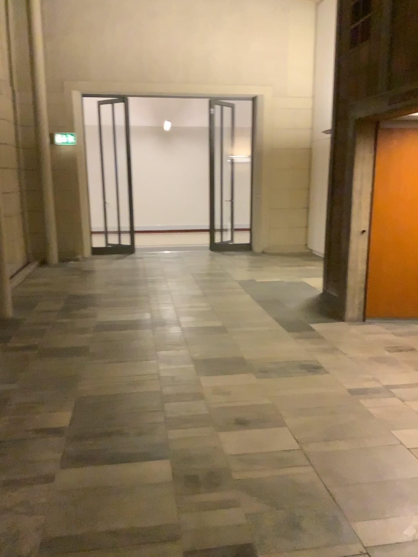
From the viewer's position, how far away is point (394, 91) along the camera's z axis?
4055 millimetres

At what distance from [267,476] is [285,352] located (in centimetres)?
183

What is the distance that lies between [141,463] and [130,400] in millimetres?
757

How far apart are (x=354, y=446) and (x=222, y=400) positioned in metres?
0.95

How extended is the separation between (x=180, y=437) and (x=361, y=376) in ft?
5.36

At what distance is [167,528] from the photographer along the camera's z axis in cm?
206

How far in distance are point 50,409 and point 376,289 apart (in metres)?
3.46

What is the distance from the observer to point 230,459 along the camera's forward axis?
257 cm

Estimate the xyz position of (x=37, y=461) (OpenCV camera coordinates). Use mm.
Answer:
(-934, 1032, 2537)

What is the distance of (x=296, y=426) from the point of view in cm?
291

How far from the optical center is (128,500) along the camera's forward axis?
223cm

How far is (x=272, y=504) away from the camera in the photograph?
2.20 metres

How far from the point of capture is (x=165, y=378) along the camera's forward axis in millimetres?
3605

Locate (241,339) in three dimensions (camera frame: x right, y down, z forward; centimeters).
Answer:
(33, 65, 451)

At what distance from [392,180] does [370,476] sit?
10.4ft

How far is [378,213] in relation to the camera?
4.79m

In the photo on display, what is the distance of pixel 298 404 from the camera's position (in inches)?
126

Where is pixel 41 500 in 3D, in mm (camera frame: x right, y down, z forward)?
(-800, 1094, 2229)
